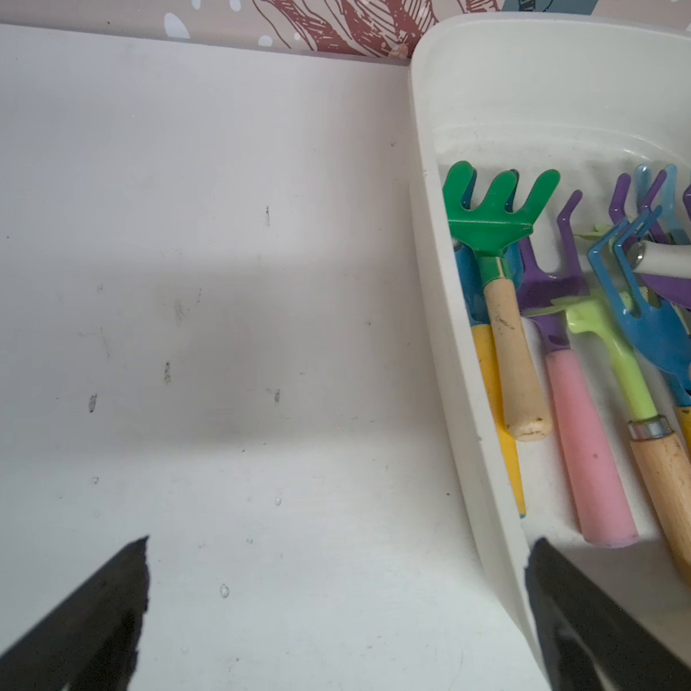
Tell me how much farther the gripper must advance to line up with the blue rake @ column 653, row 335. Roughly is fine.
About 5 in.

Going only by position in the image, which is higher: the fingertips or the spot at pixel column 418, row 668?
The fingertips.

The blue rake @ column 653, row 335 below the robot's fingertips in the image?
No.

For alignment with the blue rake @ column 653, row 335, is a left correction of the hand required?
No.

